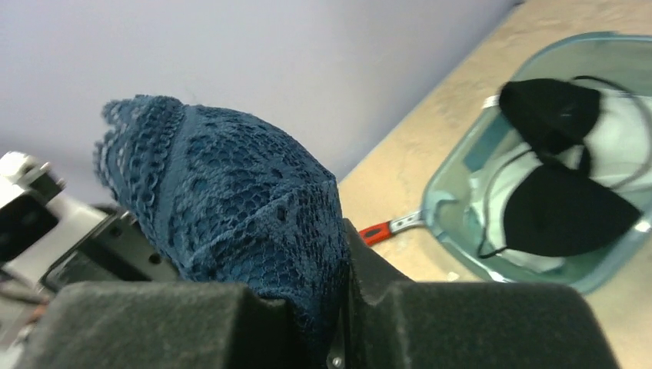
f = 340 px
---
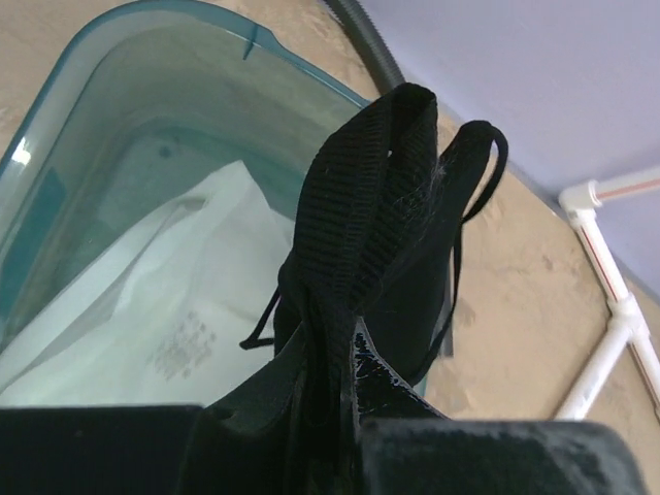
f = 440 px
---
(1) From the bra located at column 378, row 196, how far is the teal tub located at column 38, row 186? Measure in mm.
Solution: 172
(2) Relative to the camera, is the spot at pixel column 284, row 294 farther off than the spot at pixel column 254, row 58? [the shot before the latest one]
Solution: No
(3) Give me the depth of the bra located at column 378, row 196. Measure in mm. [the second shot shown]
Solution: 110
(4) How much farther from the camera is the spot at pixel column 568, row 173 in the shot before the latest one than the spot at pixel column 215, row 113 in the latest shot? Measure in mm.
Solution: 121
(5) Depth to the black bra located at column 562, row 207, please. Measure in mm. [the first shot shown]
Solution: 414
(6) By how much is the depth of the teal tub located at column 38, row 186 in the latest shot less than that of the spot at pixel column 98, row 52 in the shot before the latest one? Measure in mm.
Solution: 304
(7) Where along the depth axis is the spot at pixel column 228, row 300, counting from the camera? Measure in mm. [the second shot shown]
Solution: 284
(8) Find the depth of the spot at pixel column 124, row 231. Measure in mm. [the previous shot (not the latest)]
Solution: 234
